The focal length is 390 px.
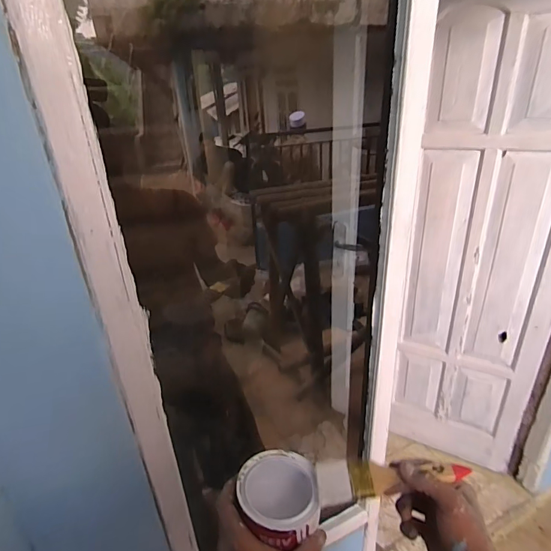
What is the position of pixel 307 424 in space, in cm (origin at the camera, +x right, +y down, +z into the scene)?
(15.8, 74.8, 193.6)

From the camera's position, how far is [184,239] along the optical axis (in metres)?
2.06

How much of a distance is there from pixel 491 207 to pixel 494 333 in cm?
46.4

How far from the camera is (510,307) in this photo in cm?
131.9

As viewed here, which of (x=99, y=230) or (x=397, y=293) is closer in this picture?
(x=99, y=230)

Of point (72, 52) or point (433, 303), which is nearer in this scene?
point (72, 52)

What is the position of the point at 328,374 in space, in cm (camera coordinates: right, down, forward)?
(27.9, 52.3, 203.1)

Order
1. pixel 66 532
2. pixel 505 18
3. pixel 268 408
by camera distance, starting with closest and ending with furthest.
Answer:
pixel 66 532 < pixel 505 18 < pixel 268 408

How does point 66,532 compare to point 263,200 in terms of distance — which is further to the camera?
point 263,200

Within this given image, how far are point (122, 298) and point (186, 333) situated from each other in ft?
5.36

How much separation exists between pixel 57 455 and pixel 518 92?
1.37 metres

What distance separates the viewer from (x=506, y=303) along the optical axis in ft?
4.33

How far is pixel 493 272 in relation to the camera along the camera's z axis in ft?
4.27

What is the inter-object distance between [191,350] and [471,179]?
1554 millimetres

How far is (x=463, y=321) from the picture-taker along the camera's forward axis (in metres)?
1.43

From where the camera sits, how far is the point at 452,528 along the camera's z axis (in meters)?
0.41

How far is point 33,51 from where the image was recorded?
0.37 meters

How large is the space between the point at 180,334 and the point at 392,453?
3.935 feet

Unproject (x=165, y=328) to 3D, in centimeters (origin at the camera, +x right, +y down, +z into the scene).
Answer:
(-59.3, 28.5, 209.1)

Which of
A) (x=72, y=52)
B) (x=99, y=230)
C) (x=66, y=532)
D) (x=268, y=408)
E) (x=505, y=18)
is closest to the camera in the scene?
(x=72, y=52)

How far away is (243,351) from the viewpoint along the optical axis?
222.4cm

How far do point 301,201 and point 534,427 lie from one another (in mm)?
1273

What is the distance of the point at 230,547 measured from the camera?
443mm
